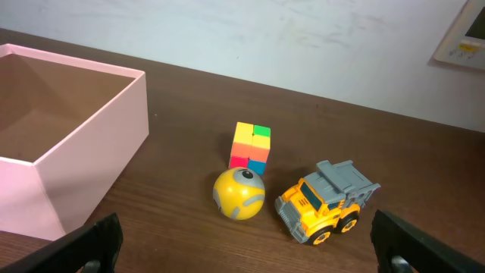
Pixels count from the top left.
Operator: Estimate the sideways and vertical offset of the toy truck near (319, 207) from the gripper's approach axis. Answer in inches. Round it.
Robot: Right by 3in and down by 4in
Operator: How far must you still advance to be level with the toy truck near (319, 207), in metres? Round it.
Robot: 0.13m
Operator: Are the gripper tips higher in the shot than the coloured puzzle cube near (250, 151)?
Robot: No
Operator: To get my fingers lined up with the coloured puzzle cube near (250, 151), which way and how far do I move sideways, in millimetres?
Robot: Right by 12mm
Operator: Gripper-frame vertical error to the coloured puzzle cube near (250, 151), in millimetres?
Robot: Down by 82mm
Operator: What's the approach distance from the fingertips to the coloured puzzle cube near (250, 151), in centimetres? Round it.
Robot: 21cm
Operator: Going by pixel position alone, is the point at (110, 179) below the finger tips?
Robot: No
